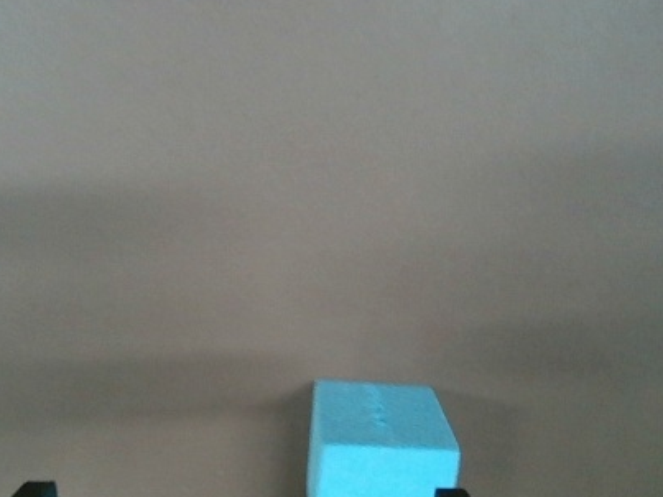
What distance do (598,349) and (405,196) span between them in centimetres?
12.4

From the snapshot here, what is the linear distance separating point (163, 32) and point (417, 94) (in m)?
0.110

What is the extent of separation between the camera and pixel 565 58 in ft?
0.913

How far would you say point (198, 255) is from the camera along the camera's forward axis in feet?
0.963

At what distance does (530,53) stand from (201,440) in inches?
9.39

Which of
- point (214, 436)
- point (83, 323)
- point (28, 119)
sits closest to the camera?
point (28, 119)

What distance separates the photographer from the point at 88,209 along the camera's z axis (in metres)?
0.284

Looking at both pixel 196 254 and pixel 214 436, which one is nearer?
pixel 196 254

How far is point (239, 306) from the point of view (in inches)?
11.86

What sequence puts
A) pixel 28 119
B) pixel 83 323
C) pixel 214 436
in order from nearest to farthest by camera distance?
pixel 28 119, pixel 83 323, pixel 214 436

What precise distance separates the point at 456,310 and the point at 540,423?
0.259 ft

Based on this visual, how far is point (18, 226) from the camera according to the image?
28.5cm

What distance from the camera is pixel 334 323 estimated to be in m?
0.307

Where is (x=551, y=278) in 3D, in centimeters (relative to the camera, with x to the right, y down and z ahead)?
(10.3, 1.5, 30.6)

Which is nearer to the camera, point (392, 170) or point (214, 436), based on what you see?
point (392, 170)

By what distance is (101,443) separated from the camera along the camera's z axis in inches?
12.53

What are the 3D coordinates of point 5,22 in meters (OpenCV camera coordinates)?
(-0.136, -0.094, 0.260)

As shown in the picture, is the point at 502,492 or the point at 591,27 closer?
the point at 591,27

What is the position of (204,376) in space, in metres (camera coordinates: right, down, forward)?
(-0.063, 0.063, 0.310)

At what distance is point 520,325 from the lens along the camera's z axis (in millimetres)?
312

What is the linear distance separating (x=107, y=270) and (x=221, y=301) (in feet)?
0.181

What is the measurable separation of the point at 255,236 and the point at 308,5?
3.97 inches

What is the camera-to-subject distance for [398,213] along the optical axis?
0.962ft
